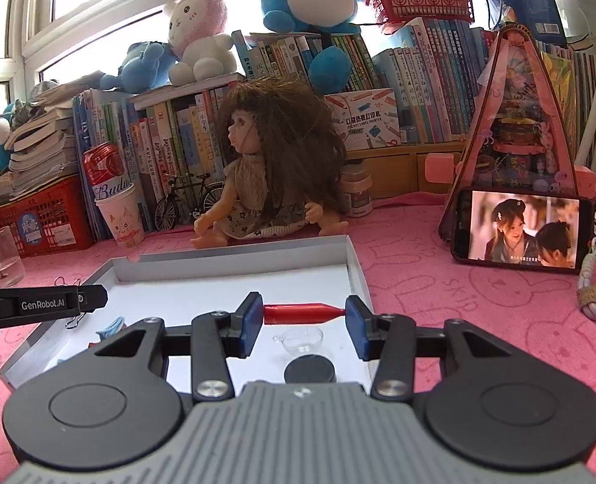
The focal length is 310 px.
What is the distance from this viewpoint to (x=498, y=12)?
1.284 ft

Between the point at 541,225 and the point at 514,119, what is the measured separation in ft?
0.38

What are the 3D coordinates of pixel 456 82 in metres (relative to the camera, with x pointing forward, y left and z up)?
(0.449, -0.287, 0.286)

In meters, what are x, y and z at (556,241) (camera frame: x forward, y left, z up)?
(0.235, -0.266, -0.004)

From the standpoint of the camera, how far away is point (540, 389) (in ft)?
0.15

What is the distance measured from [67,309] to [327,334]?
0.618 ft

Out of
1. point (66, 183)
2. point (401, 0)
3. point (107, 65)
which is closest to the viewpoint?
point (401, 0)

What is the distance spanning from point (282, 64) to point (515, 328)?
0.52 m

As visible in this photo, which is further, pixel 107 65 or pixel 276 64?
pixel 107 65

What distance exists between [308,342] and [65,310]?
0.572 ft

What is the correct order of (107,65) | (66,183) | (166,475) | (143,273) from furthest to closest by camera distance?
(107,65)
(66,183)
(143,273)
(166,475)

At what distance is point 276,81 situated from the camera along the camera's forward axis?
0.38 meters

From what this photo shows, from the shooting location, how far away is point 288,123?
1.173 feet

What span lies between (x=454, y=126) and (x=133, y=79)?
2.028ft

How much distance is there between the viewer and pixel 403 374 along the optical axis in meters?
0.06

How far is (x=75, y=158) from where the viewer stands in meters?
0.48

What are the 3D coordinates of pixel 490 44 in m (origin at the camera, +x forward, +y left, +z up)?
(0.411, -0.367, 0.371)

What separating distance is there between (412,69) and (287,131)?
264 mm

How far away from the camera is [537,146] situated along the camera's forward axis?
0.824ft

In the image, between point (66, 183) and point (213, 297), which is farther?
point (66, 183)

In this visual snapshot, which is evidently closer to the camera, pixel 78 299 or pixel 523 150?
pixel 78 299

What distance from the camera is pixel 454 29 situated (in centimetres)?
41.1

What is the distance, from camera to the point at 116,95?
48.9cm
